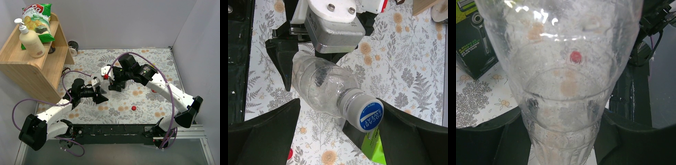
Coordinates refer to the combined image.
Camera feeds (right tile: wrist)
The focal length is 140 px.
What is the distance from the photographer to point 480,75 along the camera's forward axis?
0.275m

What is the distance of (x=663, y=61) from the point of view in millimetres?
472

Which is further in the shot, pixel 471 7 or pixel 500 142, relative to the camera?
pixel 471 7

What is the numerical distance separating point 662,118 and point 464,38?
1.548ft

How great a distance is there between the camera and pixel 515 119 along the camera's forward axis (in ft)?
0.282

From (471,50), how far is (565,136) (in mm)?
218

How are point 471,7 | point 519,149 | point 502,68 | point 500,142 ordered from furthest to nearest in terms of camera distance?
point 502,68 → point 471,7 → point 519,149 → point 500,142

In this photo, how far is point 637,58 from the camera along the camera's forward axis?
430 mm

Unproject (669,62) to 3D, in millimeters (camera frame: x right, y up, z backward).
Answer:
(384, 76, -479)

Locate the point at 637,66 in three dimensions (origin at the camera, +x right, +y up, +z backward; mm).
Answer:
(234, 55, -419)

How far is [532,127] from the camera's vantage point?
0.090m

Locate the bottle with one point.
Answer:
(575, 56)

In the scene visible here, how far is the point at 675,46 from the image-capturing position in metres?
0.532

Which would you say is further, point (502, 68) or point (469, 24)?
point (502, 68)

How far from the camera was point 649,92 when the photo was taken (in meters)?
0.390

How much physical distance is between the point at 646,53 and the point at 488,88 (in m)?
0.479

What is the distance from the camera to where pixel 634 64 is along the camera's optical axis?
41.6 cm

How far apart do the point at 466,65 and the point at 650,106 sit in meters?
0.439
